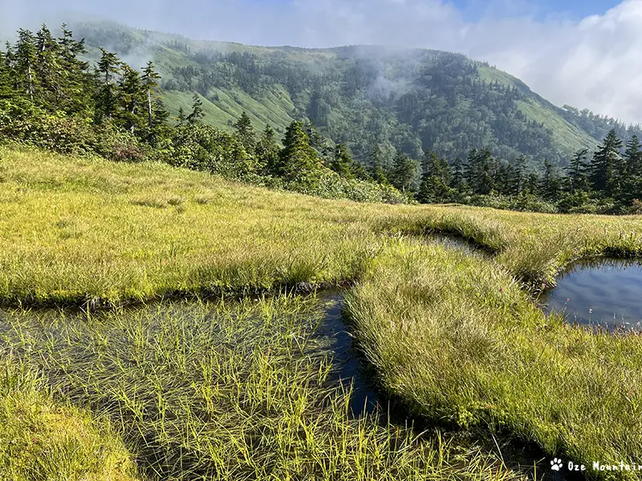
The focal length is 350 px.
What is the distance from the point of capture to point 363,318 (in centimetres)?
527

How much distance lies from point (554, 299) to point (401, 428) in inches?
217

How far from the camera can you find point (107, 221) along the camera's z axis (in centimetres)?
1077

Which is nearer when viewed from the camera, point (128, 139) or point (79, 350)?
point (79, 350)

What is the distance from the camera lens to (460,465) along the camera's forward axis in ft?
9.89

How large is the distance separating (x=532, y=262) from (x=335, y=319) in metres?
5.19

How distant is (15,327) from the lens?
5271 mm

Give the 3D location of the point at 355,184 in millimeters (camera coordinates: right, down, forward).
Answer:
(4287, -6768, 42911)

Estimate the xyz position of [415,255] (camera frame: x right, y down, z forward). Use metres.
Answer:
(2.29, 0.36, 8.52)

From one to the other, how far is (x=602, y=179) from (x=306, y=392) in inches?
3520

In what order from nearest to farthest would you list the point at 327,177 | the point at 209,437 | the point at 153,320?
the point at 209,437 → the point at 153,320 → the point at 327,177

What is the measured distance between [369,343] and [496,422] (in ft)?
5.88

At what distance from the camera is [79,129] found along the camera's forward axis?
24253 mm

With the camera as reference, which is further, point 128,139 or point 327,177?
point 327,177

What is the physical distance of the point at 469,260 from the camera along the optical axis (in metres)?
8.19

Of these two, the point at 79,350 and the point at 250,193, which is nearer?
the point at 79,350

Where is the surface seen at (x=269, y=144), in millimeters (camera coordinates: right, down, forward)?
(-10845, -20252, 75094)

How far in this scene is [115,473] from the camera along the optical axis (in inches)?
115

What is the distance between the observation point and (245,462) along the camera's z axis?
2971 mm

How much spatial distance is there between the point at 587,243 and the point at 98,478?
42.1ft

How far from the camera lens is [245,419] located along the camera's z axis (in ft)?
11.3

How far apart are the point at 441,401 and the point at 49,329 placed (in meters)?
5.44

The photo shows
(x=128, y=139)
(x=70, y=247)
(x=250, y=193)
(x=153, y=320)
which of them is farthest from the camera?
(x=128, y=139)
